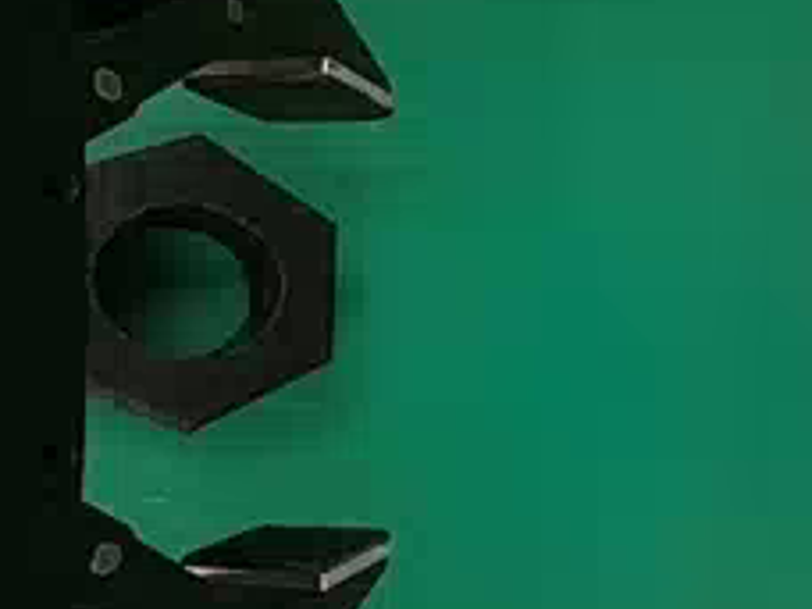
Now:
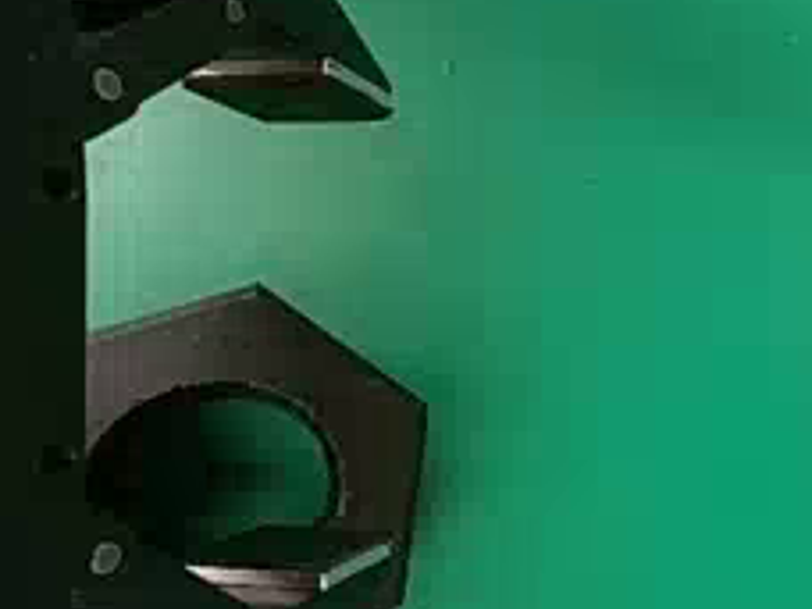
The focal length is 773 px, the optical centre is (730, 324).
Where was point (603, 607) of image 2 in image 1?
[465, 383]
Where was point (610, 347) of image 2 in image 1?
[456, 192]
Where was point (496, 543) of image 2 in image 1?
[381, 337]
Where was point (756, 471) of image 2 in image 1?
[574, 287]
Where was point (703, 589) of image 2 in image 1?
[538, 370]
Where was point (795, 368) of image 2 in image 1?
[601, 210]
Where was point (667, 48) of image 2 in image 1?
out of view
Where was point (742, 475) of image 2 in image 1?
[563, 289]
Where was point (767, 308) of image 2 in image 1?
[578, 163]
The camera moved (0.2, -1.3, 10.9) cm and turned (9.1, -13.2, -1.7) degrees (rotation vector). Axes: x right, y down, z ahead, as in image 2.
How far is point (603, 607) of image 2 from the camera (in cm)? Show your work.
Match in image 1: (465, 383)
Lens distortion: small
Corrected for the turn = (465, 383) rotated by (-9.1, 13.2, 1.7) degrees = (646, 498)
Shift in y = 498 - 607 = -109 px
Pixels from centre = 498 - 324 = 174 px
Depth = (focal length · move down - pixels from centre · move ahead) / shift = (773 · (-1.3) - 174 · 10.9) / (-109) = (-1004.9 - 1896.6) / (-109) = -2901.5 / (-109) = 26.6 cm
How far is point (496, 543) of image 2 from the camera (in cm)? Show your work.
Match in image 1: (381, 337)
Lens distortion: small
Corrected for the turn = (381, 337) rotated by (-9.1, 13.2, 1.7) degrees = (573, 449)
Shift in y = 449 - 543 = -94 px
Pixels from centre = 449 - 324 = 125 px
Depth = (focal length · move down - pixels from centre · move ahead) / shift = (773 · (-1.3) - 125 · 10.9) / (-94) = (-1004.9 - 1362.5) / (-94) = -2367.4 / (-94) = 25.2 cm
